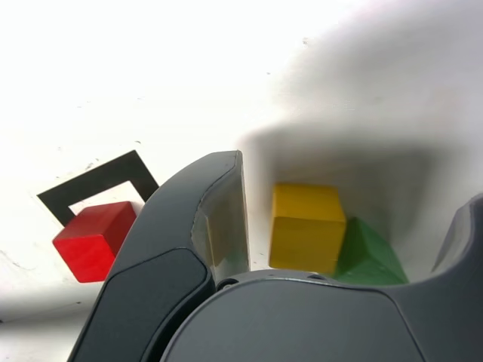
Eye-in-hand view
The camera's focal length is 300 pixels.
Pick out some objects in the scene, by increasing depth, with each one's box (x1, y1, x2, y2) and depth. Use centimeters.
1. yellow cube: [269, 184, 346, 274], 16.8 cm
2. red cube: [53, 201, 136, 283], 19.1 cm

